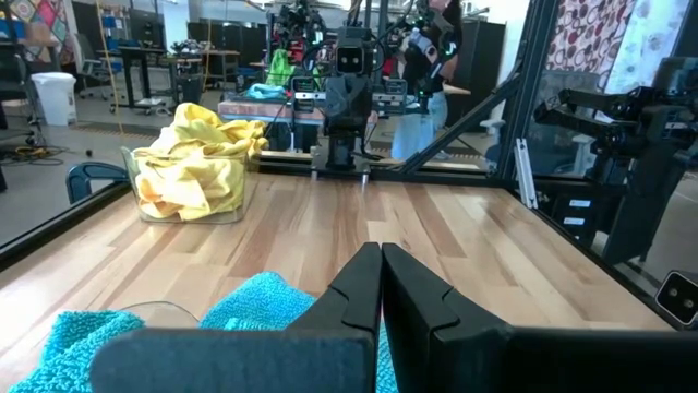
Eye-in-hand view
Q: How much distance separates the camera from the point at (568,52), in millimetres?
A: 2141 millimetres
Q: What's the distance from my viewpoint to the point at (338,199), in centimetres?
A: 65.2 centimetres
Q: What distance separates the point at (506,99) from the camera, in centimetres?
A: 72.7 centimetres
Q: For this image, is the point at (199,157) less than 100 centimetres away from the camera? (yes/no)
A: yes
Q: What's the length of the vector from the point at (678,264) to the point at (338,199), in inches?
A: 104.1 inches
